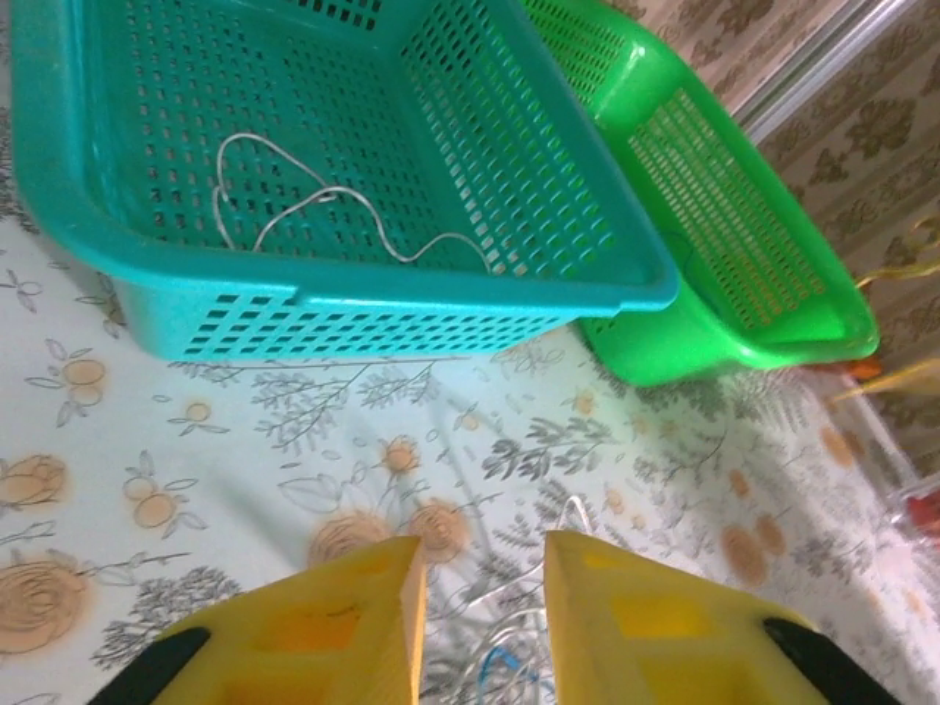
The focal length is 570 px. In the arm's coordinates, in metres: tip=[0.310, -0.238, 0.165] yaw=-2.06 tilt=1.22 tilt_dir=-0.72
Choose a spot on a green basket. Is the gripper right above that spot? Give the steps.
Green basket: at (691, 345)
Going straight down, the gripper lands at: (255, 702)
Offset right in the image: about 0.182 m
Offset up in the image: about 0.177 m
Image right, in the arm's axes = (cos(yaw), sin(yaw)) = (cos(-2.06), sin(-2.06)) = (-0.470, -0.883)
Image up, in the arm's axes = (-sin(yaw), cos(yaw)) = (0.883, -0.470)
Move = offset right * image right + offset up * image up = 0.182 * (-0.470, -0.883) + 0.177 * (0.883, -0.470) = (0.071, -0.244) m
Goal = tip + move = (0.310, -0.238) + (0.071, -0.244) = (0.381, -0.482) m
Distance to move = sqrt(0.071^2 + (-0.244)^2) = 0.254 m
Lined up (within 0.02 m)? 0.254 >= 0.02, so no
